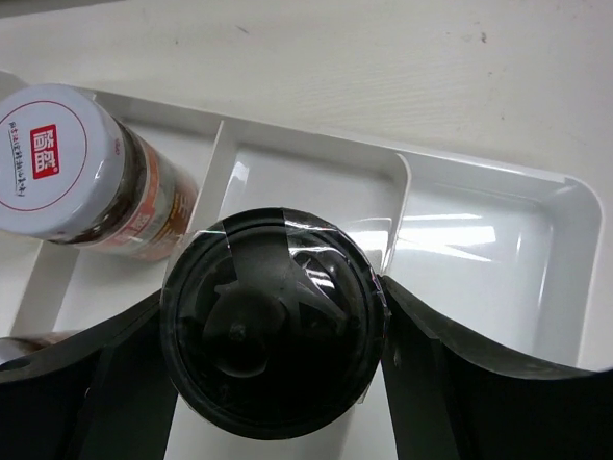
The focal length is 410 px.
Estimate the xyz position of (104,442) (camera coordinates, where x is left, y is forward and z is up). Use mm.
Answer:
(39, 78, -41)

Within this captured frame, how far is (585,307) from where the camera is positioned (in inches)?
7.22

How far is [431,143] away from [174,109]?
0.15 m

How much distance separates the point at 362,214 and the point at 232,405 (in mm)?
148

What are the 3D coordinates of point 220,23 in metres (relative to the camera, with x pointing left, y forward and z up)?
(0.057, 0.271, 0.137)

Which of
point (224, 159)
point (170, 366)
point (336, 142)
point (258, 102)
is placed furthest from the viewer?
point (258, 102)

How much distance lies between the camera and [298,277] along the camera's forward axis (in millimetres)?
108

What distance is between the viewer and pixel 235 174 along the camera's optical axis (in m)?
0.24

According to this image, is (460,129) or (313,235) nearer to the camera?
(313,235)

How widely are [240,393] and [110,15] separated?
28.9 cm

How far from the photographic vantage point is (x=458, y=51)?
0.25m

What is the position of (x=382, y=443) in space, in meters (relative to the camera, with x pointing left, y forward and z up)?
(-0.039, 0.208, -0.109)

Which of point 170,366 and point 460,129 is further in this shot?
point 460,129

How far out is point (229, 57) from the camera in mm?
265

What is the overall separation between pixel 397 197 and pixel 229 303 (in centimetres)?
14.5

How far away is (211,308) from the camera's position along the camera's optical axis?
106mm

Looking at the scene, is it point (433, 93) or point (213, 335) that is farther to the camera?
point (433, 93)

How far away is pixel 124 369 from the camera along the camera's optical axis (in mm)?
87

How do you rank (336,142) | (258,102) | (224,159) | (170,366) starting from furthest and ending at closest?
1. (258,102)
2. (224,159)
3. (336,142)
4. (170,366)

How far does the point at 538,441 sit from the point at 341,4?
0.27m

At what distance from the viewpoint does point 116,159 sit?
156mm

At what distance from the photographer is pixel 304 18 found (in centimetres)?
26.5

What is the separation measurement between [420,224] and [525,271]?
59 millimetres
